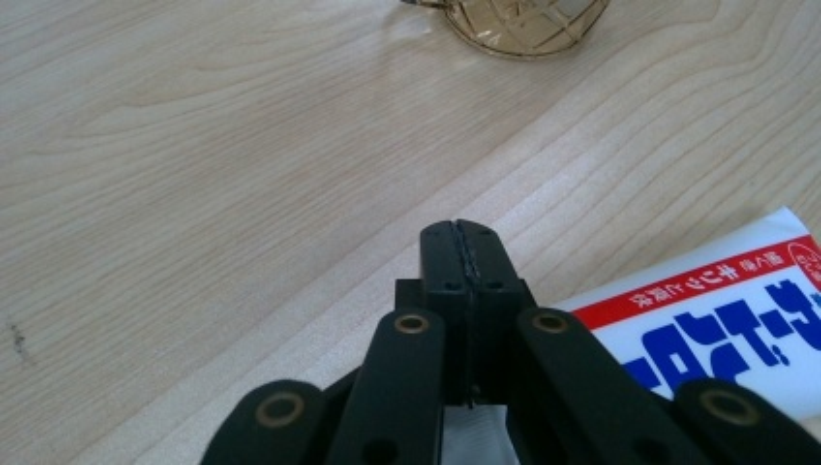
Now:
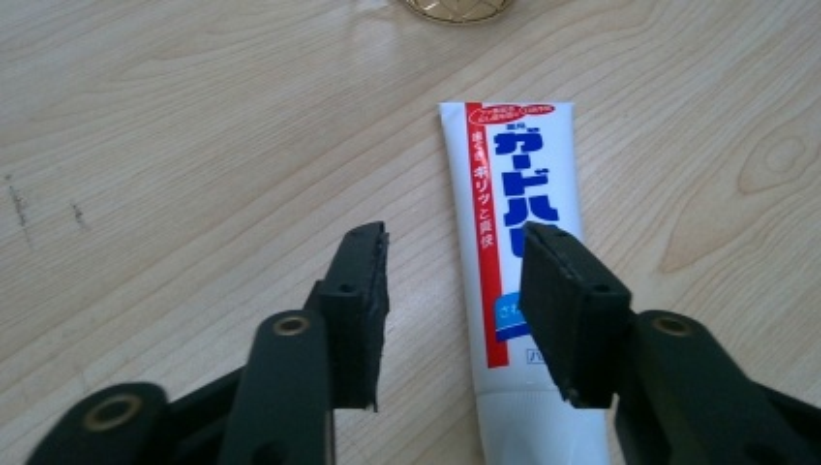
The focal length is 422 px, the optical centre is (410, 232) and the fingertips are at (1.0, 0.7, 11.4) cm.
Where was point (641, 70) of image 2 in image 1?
[764, 120]
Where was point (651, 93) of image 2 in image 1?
[781, 152]
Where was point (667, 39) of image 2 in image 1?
[789, 78]
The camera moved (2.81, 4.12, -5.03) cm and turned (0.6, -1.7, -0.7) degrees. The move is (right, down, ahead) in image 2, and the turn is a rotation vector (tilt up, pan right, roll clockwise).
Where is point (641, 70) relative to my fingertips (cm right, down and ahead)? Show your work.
In image 1: (764, 120)
Lens distortion: small
With the camera's turn undone = (764, 120) rotated by (-0.6, 1.7, 0.7) degrees = (786, 126)
Shift in x = 786 − 641 = 145 px
Pixels from centre = 786 − 410 = 376 px
Depth = (focal length × move right − pixels from centre × move ahead) ÷ shift = (422 × 2.81 − 376 × (-5.03)) ÷ 145 = (1185.82 − (-1891.28)) ÷ 145 = 3077.1 ÷ 145 = 21.2 cm
Right of the camera = (x − centre x) × depth ÷ focal length = (641 − 410) × 21.2 ÷ 422 = 11.6 cm
Down from the camera = (y − centre y) × depth ÷ focal length = (70 − 232) × 21.2 ÷ 422 = -8.1 cm
From the fingertips = (right, down, depth) − fingertips = (11.6, -8.1, 21.2) − (1.0, 0.7, 11.4) = (10.6, -8.8, 9.8) cm
Is that point where the fingertips would close? no
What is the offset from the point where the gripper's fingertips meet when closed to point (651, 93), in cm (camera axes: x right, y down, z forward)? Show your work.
In image 1: (781, 152)
Lens distortion: small
With the camera's turn undone = (781, 152) rotated by (-0.6, 1.7, 0.7) degrees = (804, 159)
Shift in x = 804 − 651 = 153 px
Pixels from centre = 804 − 410 = 394 px
Depth = (focal length × move right − pixels from centre × move ahead) ÷ shift = (422 × 2.81 − 394 × (-5.03)) ÷ 153 = (1185.82 − (-1981.82)) ÷ 153 = 3167.64 ÷ 153 = 20.7 cm
Right of the camera = (x − centre x) × depth ÷ focal length = (651 − 410) × 20.7 ÷ 422 = 11.8 cm
Down from the camera = (y − centre y) × depth ÷ focal length = (93 − 232) × 20.7 ÷ 422 = -6.8 cm
From the fingertips = (right, down, depth) − fingertips = (11.8, -6.8, 20.7) − (1.0, 0.7, 11.4) = (10.8, -7.5, 9.3) cm
Is that point where the fingertips would close? no
